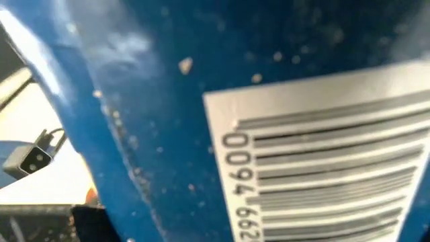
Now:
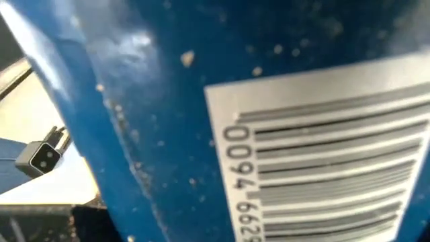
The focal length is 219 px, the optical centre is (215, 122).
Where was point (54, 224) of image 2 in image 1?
on the gripper
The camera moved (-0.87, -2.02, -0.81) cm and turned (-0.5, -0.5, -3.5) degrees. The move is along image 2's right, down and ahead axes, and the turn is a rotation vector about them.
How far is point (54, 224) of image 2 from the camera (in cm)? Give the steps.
Match in image 1: it moves with the camera, so can't triangulate
Estimated depth ≈ 3.6 cm
